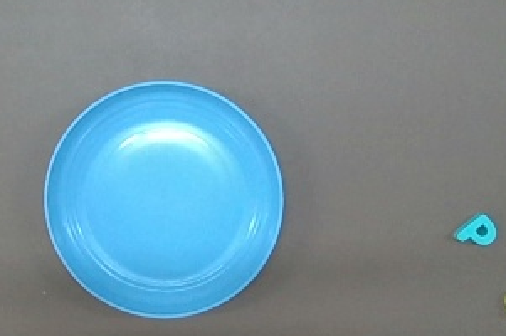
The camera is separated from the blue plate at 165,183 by 555 millimetres.
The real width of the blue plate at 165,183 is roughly 197 millimetres.
